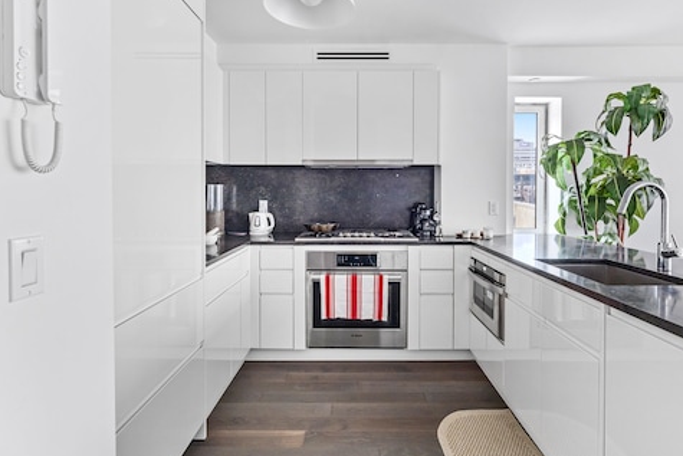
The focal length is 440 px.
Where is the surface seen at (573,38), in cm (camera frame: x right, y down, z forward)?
(193, -159, 357)

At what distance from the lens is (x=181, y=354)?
193 centimetres

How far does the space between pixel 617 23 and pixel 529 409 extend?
290cm

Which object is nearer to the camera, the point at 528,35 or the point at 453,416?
the point at 453,416

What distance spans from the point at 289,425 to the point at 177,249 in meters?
1.27

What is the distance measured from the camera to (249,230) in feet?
12.8

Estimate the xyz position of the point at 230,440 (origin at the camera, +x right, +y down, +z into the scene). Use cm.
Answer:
(-57, 109, 238)

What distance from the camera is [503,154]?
12.4 ft

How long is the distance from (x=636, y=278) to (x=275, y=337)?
2375mm

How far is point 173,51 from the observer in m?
1.75

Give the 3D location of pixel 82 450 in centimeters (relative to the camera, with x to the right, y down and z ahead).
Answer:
(-59, 51, 107)

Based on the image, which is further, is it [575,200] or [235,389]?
[575,200]

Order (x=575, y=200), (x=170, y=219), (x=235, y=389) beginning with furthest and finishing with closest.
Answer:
(x=575, y=200)
(x=235, y=389)
(x=170, y=219)

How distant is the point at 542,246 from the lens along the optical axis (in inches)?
110

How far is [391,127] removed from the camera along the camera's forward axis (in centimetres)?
359

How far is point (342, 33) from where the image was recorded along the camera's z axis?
346 centimetres

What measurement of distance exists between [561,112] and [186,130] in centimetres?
356

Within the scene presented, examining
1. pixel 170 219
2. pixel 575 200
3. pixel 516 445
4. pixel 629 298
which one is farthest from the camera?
pixel 575 200

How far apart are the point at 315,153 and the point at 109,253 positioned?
260 cm

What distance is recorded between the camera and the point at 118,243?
1.34 metres

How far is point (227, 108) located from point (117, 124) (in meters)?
2.43

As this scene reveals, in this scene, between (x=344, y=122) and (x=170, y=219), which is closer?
(x=170, y=219)

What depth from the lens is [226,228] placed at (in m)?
4.03
